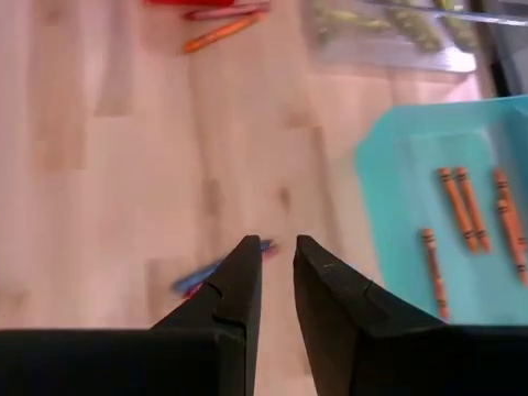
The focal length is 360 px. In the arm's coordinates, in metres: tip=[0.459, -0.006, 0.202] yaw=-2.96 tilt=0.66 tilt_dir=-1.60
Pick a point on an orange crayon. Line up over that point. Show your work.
Orange crayon: pixel (220, 31)
Going straight down, the gripper lands at: (222, 284)
Error right in the picture ≈ -0.009 m
Error up in the picture ≈ 0.241 m
Picture right, in the arm's axes = (cos(yaw), sin(yaw)) = (cos(-2.96), sin(-2.96)) = (-0.984, -0.181)
Picture up, in the arm's axes = (-sin(yaw), cos(yaw)) = (0.181, -0.984)
Move = error right × picture right + error up × picture up = -0.009 × (-0.984, -0.181) + 0.241 × (0.181, -0.984) = (0.052, -0.236) m
New position = tip + move = (0.459, -0.006) + (0.052, -0.236) = (0.511, -0.242) m
Distance to move = √(0.052² + (-0.236)²) = 0.242 m
Already lined up (within 0.02 m)? 0.242 ≥ 0.02, so no
